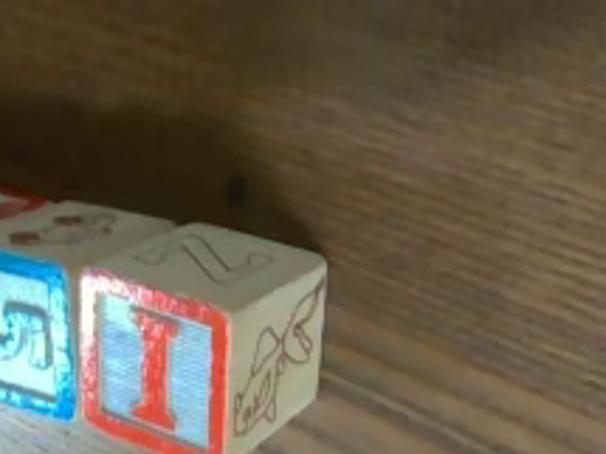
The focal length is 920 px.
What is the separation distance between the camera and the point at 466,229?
148mm

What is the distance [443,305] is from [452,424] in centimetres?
2.2

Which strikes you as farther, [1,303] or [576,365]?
[1,303]

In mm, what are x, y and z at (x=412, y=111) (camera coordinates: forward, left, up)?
(148, -18, 19)

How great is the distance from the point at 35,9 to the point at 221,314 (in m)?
0.082

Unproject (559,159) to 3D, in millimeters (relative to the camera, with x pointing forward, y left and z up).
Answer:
(137, -39, 10)

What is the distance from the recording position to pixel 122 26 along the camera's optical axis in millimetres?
175

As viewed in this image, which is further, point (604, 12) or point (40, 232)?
point (40, 232)

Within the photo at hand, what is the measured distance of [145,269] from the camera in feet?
0.498

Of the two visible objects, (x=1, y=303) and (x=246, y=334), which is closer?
(x=246, y=334)

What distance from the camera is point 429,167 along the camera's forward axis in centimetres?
14.9

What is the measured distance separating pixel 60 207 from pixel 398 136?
0.073 m

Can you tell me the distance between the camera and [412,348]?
159 mm

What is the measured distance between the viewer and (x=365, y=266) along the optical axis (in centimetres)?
16.0

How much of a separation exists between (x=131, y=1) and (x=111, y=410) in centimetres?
7.4

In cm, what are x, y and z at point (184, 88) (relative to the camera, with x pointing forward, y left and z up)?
(17.1, 2.1, 2.5)

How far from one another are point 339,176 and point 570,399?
54 millimetres

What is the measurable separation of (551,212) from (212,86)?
0.065 m

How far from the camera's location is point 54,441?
214 millimetres

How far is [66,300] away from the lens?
0.512 feet

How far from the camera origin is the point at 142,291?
14.7 centimetres
